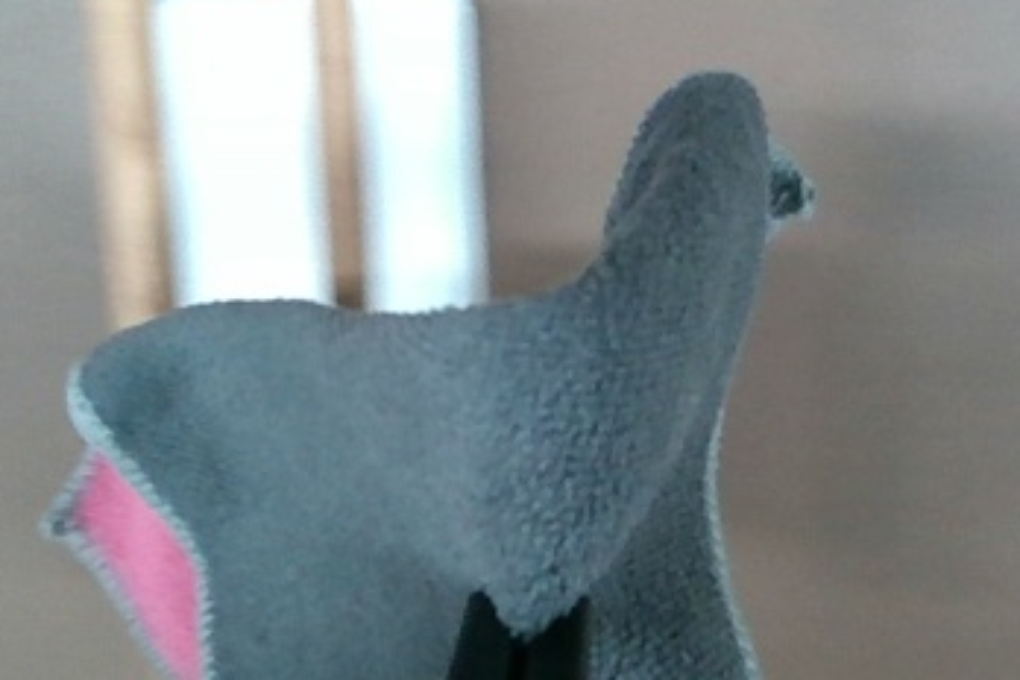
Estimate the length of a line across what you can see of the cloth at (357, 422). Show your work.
True size ≈ 9.6 cm
Edges: (75, 420), (720, 425)
Size in the image = √((720 - 75)² + (425 - 420)²) = 645 px
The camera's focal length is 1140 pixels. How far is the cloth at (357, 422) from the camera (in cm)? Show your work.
Distance = focal length × true size / size in the image = 1140 × 9.6 / 645 = 17.0 cm
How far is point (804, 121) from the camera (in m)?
0.39
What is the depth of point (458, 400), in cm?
15.3
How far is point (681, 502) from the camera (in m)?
0.17
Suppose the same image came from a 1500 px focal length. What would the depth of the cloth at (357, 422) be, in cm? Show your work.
Distance = focal length × true size / size in the image = 1500 × 9.6 / 645 = 22.3 cm
